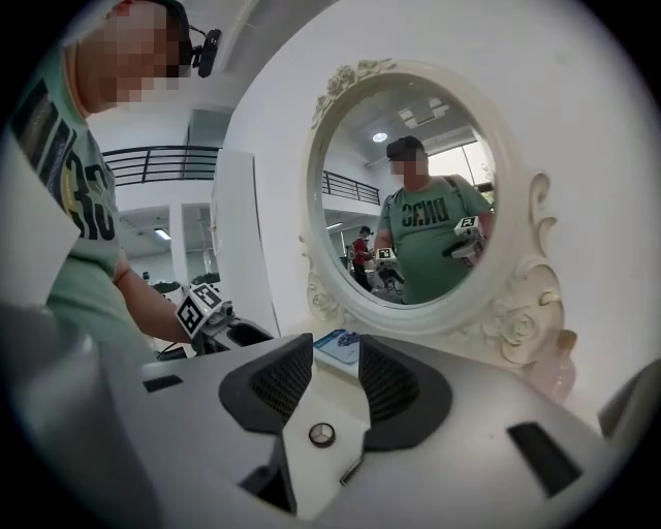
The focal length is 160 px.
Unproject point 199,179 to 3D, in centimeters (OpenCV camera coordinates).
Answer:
(-271.2, -165.3, 238.3)

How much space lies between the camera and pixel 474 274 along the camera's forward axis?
0.203m

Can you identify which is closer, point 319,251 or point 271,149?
point 319,251

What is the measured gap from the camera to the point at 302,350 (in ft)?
0.309

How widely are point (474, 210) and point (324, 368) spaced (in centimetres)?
53.9

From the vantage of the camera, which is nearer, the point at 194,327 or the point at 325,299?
the point at 194,327

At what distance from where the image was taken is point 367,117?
335 millimetres

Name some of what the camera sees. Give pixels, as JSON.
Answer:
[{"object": "small pink bottle", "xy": [558, 373]}]

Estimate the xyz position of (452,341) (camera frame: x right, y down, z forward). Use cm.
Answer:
(23.0, 15.6, 23.6)

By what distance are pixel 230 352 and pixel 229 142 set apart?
9.981 ft

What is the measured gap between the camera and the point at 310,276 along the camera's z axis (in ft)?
1.773

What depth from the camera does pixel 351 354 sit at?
0.340 meters

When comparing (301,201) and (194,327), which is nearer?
(194,327)

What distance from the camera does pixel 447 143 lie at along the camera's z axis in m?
0.220

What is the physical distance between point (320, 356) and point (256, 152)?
125.8cm

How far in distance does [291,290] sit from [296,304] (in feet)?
0.239

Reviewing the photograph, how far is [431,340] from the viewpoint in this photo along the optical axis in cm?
26.7

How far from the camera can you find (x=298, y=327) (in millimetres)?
548
